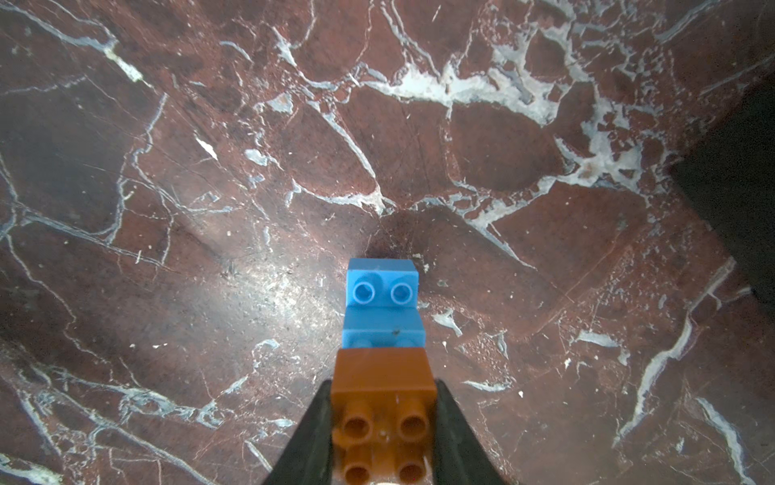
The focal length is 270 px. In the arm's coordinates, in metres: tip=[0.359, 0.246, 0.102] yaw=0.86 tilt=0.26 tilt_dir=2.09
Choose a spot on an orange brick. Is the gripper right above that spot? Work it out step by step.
Orange brick: pixel (383, 386)
Where the gripper would land: (382, 393)
Error right in the image ~ -0.002 m
Error up in the image ~ 0.013 m
Image right, in the arm's axes = (cos(yaw), sin(yaw)) = (cos(0.86), sin(0.86)) = (0.652, 0.758)
Image up, in the arm's axes = (-sin(yaw), cos(yaw)) = (-0.758, 0.652)
Move = error right * image right + error up * image up = -0.002 * (0.652, 0.758) + 0.013 * (-0.758, 0.652) = (-0.011, 0.007) m
Target = tip + move = (0.359, 0.246) + (-0.011, 0.007) = (0.348, 0.253) m
Distance to move = sqrt((-0.011)**2 + 0.007**2) = 0.013 m
Lined up (within 0.02 m)? 0.013 < 0.02, so yes
